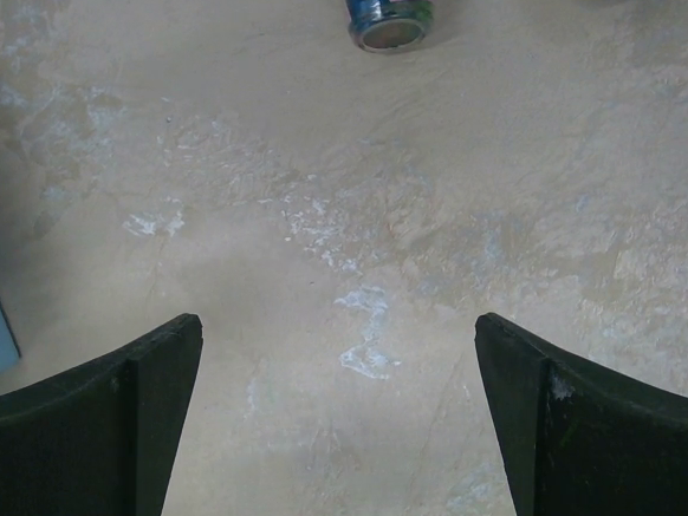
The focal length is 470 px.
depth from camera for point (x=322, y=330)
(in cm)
29.2 cm

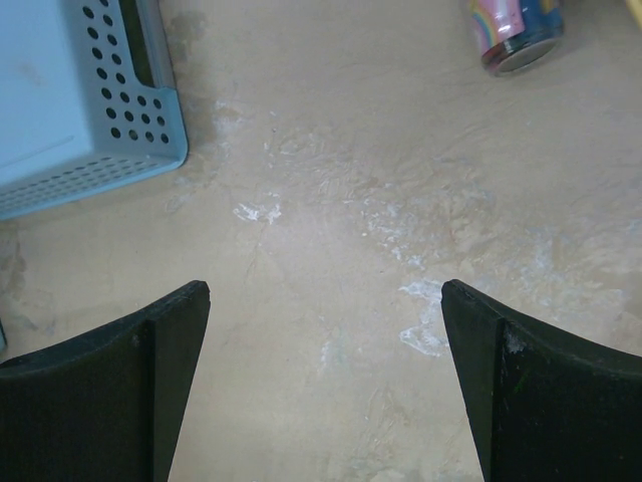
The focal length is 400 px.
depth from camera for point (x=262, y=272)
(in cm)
33.8 cm

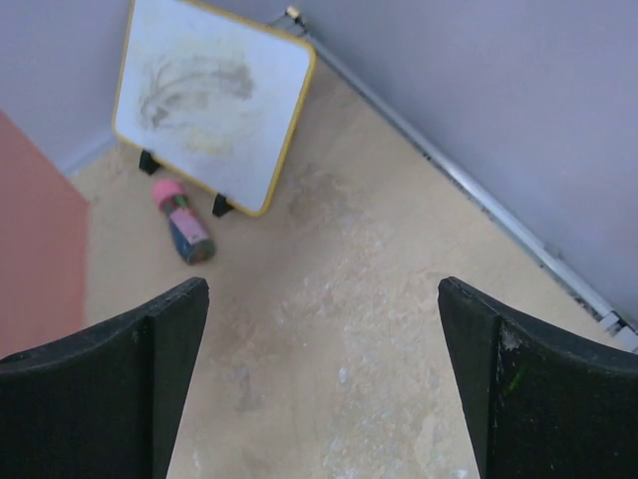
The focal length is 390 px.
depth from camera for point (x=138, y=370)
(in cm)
9.6 cm

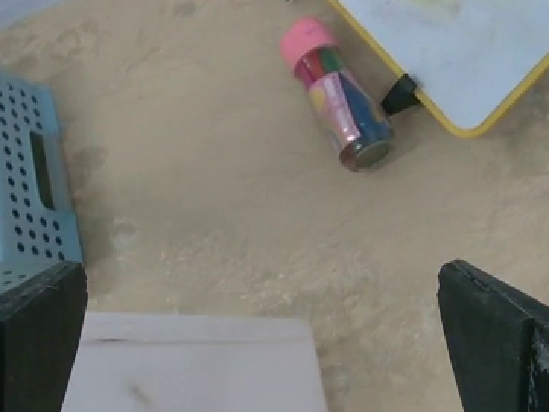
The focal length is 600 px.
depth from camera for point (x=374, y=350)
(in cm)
42.6 cm

